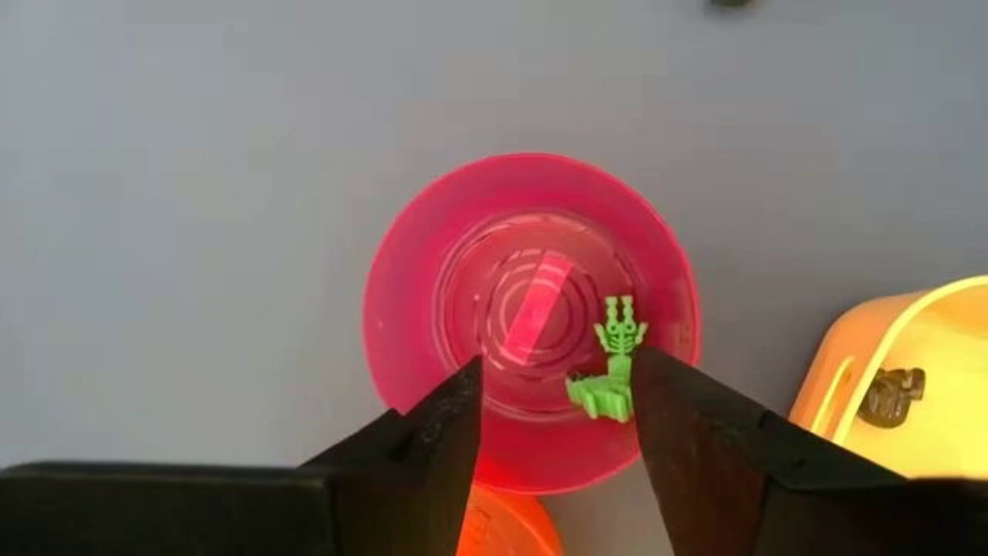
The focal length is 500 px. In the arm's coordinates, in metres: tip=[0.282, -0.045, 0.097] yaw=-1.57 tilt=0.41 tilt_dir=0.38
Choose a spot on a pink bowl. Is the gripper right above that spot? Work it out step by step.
Pink bowl: pixel (531, 315)
Where the gripper would land: (561, 335)
Error right in the image: about -0.013 m
Error up in the image: about 0.008 m
Image right, in the arm's axes = (cos(yaw), sin(yaw)) = (cos(-1.57), sin(-1.57)) = (0.001, -1.000)
Image up, in the arm's axes = (-sin(yaw), cos(yaw)) = (1.000, 0.001)
Move = error right * image right + error up * image up = -0.013 * (0.001, -1.000) + 0.008 * (1.000, 0.001) = (0.008, 0.013) m
New position = tip + move = (0.282, -0.045) + (0.008, 0.013) = (0.290, -0.032) m
Length of the move = sqrt(0.008^2 + 0.013^2) = 0.015 m
Lined up (within 0.02 m)? 0.015 < 0.02, so yes
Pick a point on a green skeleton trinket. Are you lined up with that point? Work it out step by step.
Green skeleton trinket: pixel (613, 363)
Where the gripper would land: (561, 335)
Error right in the image: about 0.020 m
Error up in the image: about -0.010 m
Image right, in the arm's axes = (cos(yaw), sin(yaw)) = (cos(-1.57), sin(-1.57)) = (0.001, -1.000)
Image up, in the arm's axes = (-sin(yaw), cos(yaw)) = (1.000, 0.001)
Move = error right * image right + error up * image up = 0.020 * (0.001, -1.000) + (-0.010) * (1.000, 0.001) = (-0.010, -0.020) m
New position = tip + move = (0.282, -0.045) + (-0.010, -0.020) = (0.272, -0.065) m
Length of the move = sqrt((-0.010)^2 + (-0.020)^2) = 0.022 m
Lined up (within 0.02 m)? 0.022 >= 0.02, so no
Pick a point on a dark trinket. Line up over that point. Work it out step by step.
Dark trinket: pixel (893, 393)
Where the gripper would land: (561, 335)
Error right in the image: about 0.119 m
Error up in the image: about -0.018 m
Image right, in the arm's axes = (cos(yaw), sin(yaw)) = (cos(-1.57), sin(-1.57)) = (0.001, -1.000)
Image up, in the arm's axes = (-sin(yaw), cos(yaw)) = (1.000, 0.001)
Move = error right * image right + error up * image up = 0.119 * (0.001, -1.000) + (-0.018) * (1.000, 0.001) = (-0.018, -0.119) m
New position = tip + move = (0.282, -0.045) + (-0.018, -0.119) = (0.264, -0.164) m
Length of the move = sqrt((-0.018)^2 + (-0.119)^2) = 0.120 m
Already lined up (within 0.02 m)? 0.120 >= 0.02, so no
